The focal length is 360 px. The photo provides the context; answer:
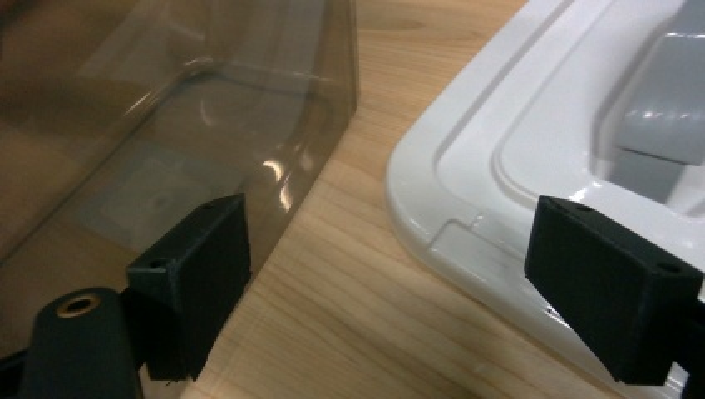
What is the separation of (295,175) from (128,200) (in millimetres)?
81

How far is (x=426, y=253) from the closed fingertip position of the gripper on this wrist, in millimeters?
26

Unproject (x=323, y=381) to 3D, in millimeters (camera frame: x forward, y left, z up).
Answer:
(116, 9, -59)

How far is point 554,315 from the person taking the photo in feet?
0.356

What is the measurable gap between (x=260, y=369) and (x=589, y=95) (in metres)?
0.172

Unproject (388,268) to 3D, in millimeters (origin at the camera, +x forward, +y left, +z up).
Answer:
(134, -13, -26)

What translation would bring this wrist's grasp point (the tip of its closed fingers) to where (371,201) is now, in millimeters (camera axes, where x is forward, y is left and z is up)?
(38, 1, 5)

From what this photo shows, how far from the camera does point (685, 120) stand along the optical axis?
0.113 m

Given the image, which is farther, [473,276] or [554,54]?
[554,54]

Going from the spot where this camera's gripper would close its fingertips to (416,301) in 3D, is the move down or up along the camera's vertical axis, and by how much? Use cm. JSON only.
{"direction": "down", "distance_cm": 2.9}

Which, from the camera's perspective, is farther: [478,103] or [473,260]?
[478,103]

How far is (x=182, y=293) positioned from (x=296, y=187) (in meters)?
0.102

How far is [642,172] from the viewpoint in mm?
122

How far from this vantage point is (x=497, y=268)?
0.118m

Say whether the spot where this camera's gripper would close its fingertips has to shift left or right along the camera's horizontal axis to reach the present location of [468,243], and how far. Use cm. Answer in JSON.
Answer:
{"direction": "right", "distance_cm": 3.1}

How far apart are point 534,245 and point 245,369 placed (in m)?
0.099

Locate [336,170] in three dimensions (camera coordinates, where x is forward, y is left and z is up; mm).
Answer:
(163, 7, 13)

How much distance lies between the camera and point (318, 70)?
204 millimetres

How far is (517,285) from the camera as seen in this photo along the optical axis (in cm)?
11.4

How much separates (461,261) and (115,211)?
155mm

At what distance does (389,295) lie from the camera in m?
0.128

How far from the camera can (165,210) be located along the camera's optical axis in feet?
0.538

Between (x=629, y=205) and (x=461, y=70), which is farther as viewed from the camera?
(x=461, y=70)

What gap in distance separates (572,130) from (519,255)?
2.49 inches

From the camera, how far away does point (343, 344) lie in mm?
121
